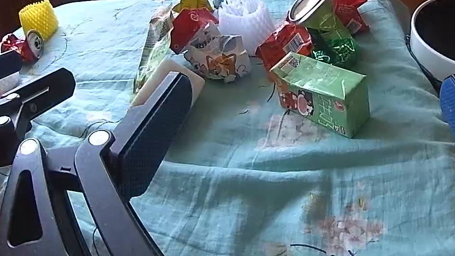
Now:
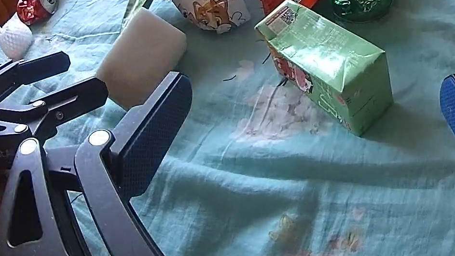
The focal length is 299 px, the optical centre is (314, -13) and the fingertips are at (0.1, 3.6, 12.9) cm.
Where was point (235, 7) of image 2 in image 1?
[241, 61]
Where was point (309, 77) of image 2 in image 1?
[311, 103]
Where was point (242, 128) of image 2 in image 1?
[263, 144]
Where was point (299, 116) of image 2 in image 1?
[305, 132]
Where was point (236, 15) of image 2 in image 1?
[240, 68]
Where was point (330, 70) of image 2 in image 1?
[332, 90]
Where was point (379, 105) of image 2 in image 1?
[362, 117]
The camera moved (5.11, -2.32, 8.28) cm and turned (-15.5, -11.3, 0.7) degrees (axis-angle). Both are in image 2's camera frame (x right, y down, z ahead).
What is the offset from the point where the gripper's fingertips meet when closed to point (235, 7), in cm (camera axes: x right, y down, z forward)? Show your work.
In image 1: (241, 61)
Lens distortion: small
With the camera's turn undone = (241, 61) rotated by (15.5, 11.3, -0.7) degrees = (303, -22)
Disparity in x = 303 - 235 = 68 px
Pixels from centre = 303 - 314 = -11 px
Depth = (focal length * move right - pixels from centre * move ahead) / disparity = (299 * 5.11 - (-11) * 8.28) / 68 = (1527.89 - (-91.08)) / 68 = 1618.97 / 68 = 23.8 cm
Right of the camera = (x - centre x) * depth / focal length = (235 - 314) * 23.8 / 299 = -6.3 cm
Down from the camera = (y - centre y) * depth / focal length = (7 - (-13)) * 23.8 / 299 = 1.6 cm
From the fingertips = (right, down, depth) - fingertips = (-6.3, 1.6, 23.8) - (0.1, 3.6, 12.9) = (-6.4, -2.0, 10.9) cm
Between the fingers? no
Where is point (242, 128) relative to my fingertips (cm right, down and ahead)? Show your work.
In image 1: (263, 144)
Lens distortion: significant, but it mostly cancels in the depth
With the camera's turn undone = (263, 144) rotated by (15.5, 11.3, -0.7) degrees = (326, 50)
Disparity in x = 326 - 242 = 84 px
Pixels from centre = 326 - 314 = 12 px
Depth = (focal length * move right - pixels from centre * move ahead) / disparity = (299 * 5.11 - 12 * 8.28) / 84 = (1527.89 - 99.36) / 84 = 1428.53 / 84 = 17.0 cm
Right of the camera: about -4.5 cm
Down from the camera: about 8.9 cm
From the fingertips = (right, down, depth) - fingertips = (-4.5, 8.9, 17.0) - (0.1, 3.6, 12.9) = (-4.6, 5.3, 4.1) cm
Between the fingers? no
